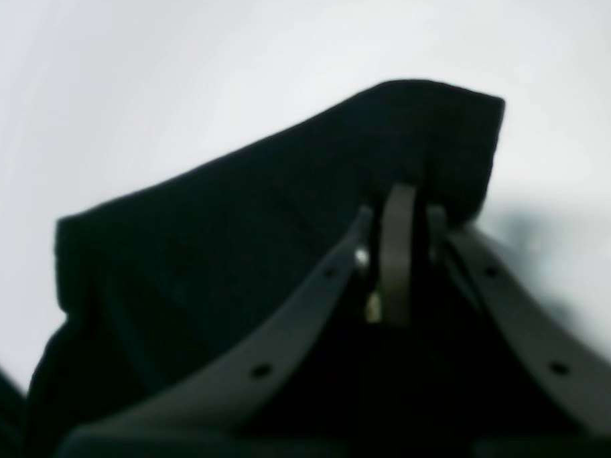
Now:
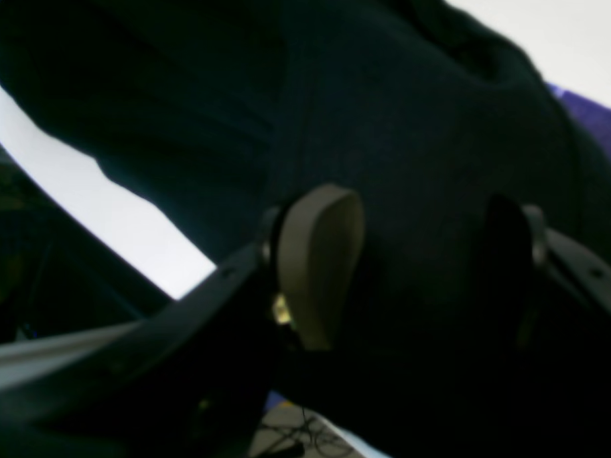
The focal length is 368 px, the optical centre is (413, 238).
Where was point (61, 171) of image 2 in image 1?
out of view
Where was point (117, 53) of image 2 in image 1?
out of view
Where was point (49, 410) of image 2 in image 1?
on the gripper
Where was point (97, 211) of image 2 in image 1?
out of view
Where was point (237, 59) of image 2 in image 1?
out of view
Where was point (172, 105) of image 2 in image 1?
out of view
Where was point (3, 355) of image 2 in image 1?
out of view
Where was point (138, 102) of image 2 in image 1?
out of view
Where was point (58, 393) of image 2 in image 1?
on the gripper
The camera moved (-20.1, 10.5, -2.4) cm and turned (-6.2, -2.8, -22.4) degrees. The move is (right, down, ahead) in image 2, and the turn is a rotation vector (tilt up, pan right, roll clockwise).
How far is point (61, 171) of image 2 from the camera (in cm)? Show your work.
Match in image 1: out of view, so can't triangulate
Estimated depth: about 27.8 cm
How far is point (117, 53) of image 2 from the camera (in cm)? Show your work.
Match in image 1: out of view, so can't triangulate
Estimated depth: about 18.2 cm
